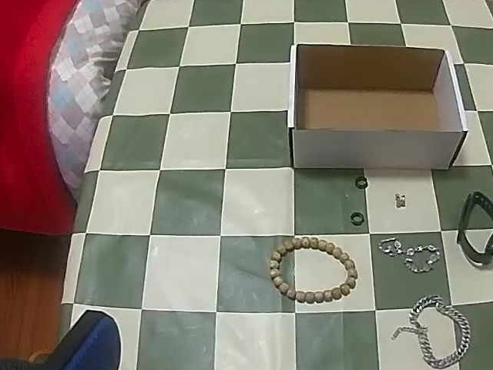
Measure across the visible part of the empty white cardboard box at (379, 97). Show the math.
Real size ≈ 14.5 cm
Endpoints: (378, 170), (380, 45)
Apparent size = √((380 - 378)² + (170 - 45)²) = 125 px
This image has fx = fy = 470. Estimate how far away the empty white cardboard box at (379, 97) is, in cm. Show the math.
Depth = focal length × real size / apparent size = 470 × 14.5 / 125 = 54.5 cm
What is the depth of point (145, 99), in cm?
56.9
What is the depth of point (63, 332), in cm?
41.0
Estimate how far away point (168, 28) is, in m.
0.639
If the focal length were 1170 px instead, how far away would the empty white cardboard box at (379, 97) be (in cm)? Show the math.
Depth = focal length × real size / apparent size = 1170 × 14.5 / 125 = 135.7 cm
